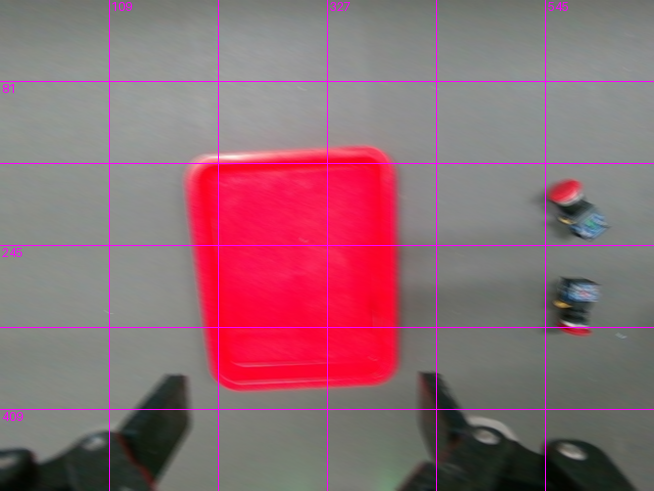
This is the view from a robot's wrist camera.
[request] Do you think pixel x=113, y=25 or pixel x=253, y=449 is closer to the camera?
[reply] Pixel x=113, y=25 is the nearer one.
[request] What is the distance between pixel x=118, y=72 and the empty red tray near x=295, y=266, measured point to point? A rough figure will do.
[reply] roughly 13 in
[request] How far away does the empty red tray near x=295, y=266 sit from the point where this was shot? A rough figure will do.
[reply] About 22 in.
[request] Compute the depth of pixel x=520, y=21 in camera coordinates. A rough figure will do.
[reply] It's roughly 19 in from the lens.
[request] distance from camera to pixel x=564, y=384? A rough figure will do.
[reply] Its depth is about 24 in.
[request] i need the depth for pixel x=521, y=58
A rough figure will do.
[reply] Estimated at 19 in.
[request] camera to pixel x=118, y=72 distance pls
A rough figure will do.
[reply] About 19 in.
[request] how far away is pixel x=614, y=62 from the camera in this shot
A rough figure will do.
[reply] Close to 19 in.
